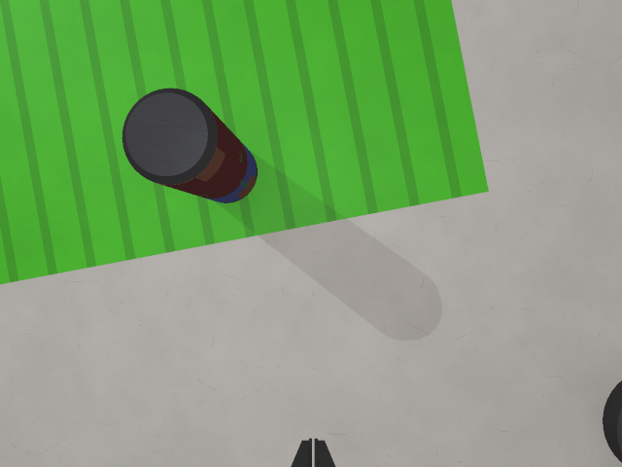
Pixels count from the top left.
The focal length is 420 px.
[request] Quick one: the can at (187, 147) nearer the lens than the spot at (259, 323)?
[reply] yes
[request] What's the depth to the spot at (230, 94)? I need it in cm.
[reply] 35.8 cm
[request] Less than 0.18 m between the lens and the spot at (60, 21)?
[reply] no
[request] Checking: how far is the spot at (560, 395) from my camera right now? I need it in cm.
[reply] 34.4 cm
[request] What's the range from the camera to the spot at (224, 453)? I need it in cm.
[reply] 35.6 cm
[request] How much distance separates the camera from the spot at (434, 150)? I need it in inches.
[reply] 13.8 in
